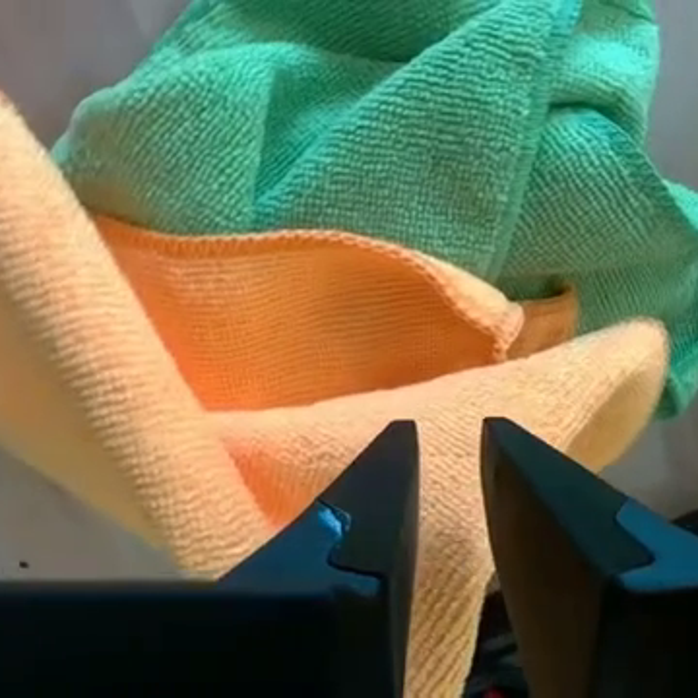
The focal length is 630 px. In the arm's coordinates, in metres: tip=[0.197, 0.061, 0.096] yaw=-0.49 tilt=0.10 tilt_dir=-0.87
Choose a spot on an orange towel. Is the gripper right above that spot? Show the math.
Orange towel: pixel (291, 311)
Spot straight below the gripper: (437, 367)
Offset right in the image ≈ -0.033 m
Offset up in the image ≈ 0.007 m
Image right, in the arm's axes = (cos(yaw), sin(yaw)) = (cos(-0.49), sin(-0.49)) = (0.882, -0.471)
Image up, in the arm's axes = (-sin(yaw), cos(yaw)) = (0.471, 0.882)
Move = offset right * image right + offset up * image up = -0.033 * (0.882, -0.471) + 0.007 * (0.471, 0.882) = (-0.026, 0.022) m
Goal = tip + move = (0.197, 0.061) + (-0.026, 0.022) = (0.171, 0.083) m
Distance to move = sqrt((-0.026)^2 + 0.022^2) = 0.034 m
Lined up (within 0.02 m)? 0.034 >= 0.02, so no
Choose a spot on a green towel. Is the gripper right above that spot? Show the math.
Green towel: pixel (427, 117)
Spot straight below the gripper: (437, 367)
Offset right in the image ≈ 0.001 m
Offset up in the image ≈ 0.051 m
Image right, in the arm's axes = (cos(yaw), sin(yaw)) = (cos(-0.49), sin(-0.49)) = (0.882, -0.471)
Image up, in the arm's axes = (-sin(yaw), cos(yaw)) = (0.471, 0.882)
Move = offset right * image right + offset up * image up = 0.001 * (0.882, -0.471) + 0.051 * (0.471, 0.882) = (0.025, 0.045) m
Goal = tip + move = (0.197, 0.061) + (0.025, 0.045) = (0.222, 0.106) m
Distance to move = sqrt(0.025^2 + 0.045^2) = 0.051 m
Lined up (within 0.02 m)? 0.051 >= 0.02, so no
